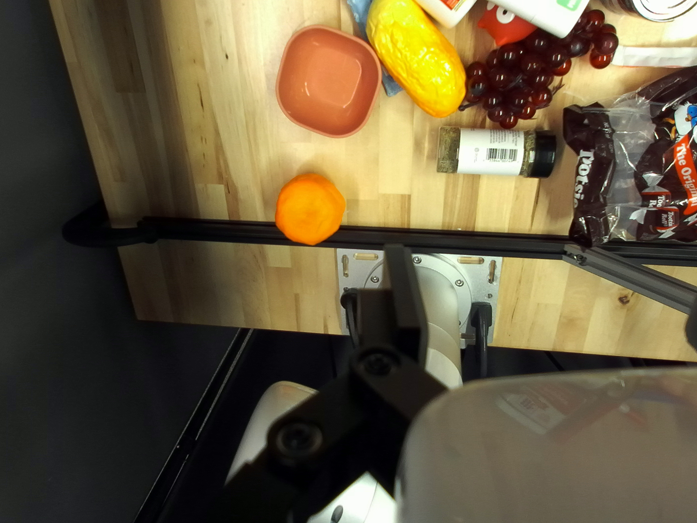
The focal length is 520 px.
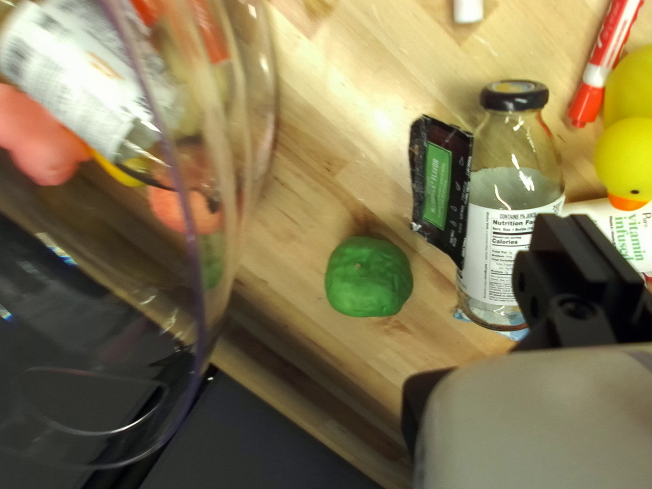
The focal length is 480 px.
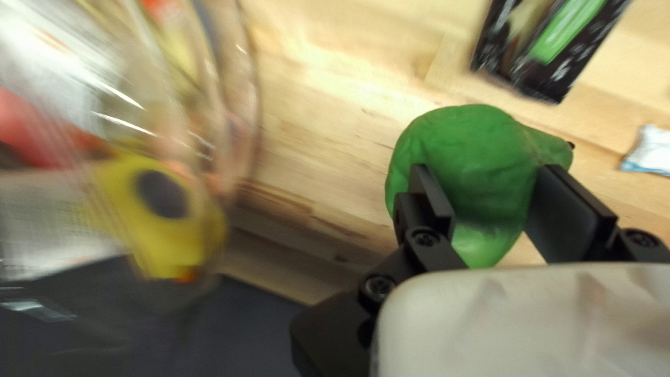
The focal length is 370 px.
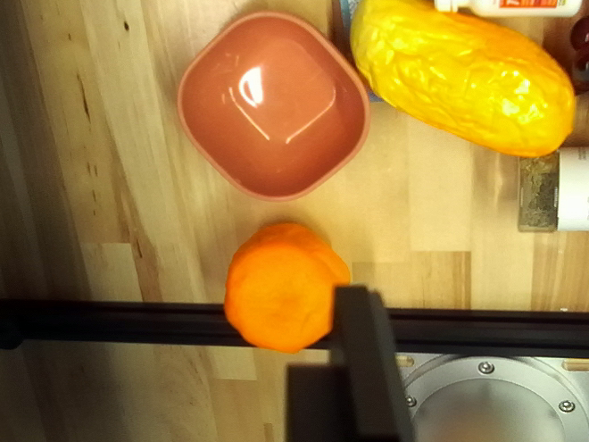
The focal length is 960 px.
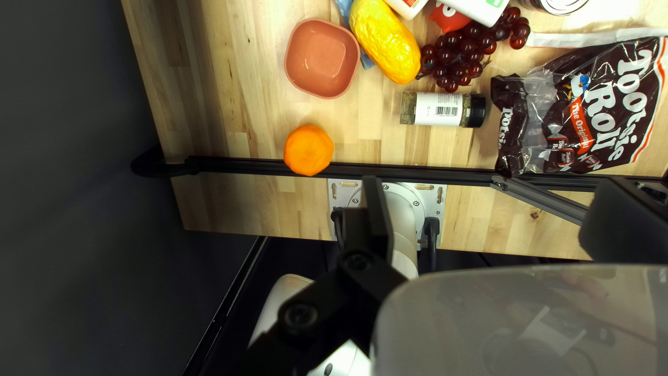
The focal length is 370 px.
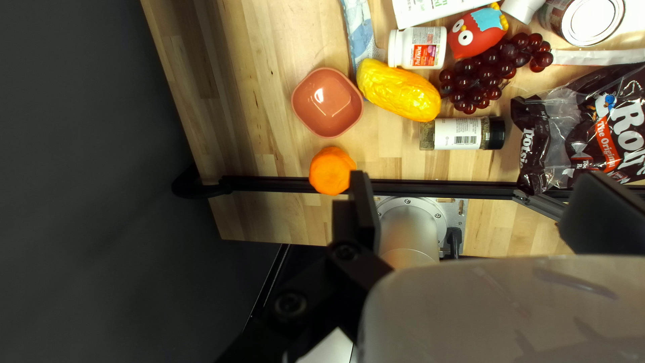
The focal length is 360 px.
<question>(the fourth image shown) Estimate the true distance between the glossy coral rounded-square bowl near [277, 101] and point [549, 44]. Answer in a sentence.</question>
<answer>The straight-line distance between the glossy coral rounded-square bowl near [277, 101] and point [549, 44] is 14.4 cm.</answer>
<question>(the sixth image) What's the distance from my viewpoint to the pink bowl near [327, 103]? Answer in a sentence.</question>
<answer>The camera sees the pink bowl near [327, 103] at a depth of 52.0 cm.</answer>
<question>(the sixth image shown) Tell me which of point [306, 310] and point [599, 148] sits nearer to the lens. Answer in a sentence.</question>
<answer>Looking at point [306, 310] and point [599, 148], the camera sits closer to point [306, 310].</answer>
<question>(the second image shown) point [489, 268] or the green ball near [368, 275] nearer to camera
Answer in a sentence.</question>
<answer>When point [489, 268] and the green ball near [368, 275] are compared by distance to the camera, the closer is point [489, 268].</answer>
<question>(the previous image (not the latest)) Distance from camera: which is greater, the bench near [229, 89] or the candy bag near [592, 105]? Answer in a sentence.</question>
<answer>Comparing the candy bag near [592, 105] and the bench near [229, 89], the more distant object is the bench.</answer>
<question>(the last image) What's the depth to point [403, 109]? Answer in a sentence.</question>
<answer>Point [403, 109] sits 46.0 cm from the camera.</answer>
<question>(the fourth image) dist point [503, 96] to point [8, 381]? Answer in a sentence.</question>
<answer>Going straight from point [503, 96] to point [8, 381] covers 41.4 cm.</answer>
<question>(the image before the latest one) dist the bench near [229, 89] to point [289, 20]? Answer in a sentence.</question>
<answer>The real-world distance between the bench near [229, 89] and point [289, 20] is approximately 13.8 cm.</answer>
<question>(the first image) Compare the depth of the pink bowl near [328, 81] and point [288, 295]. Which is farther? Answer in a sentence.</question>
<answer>Depth comparison of the pink bowl near [328, 81] and point [288, 295]: the farther is point [288, 295].</answer>
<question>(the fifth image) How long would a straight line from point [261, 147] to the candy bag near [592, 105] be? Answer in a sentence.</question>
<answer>A straight line from point [261, 147] to the candy bag near [592, 105] would be 45.4 cm long.</answer>
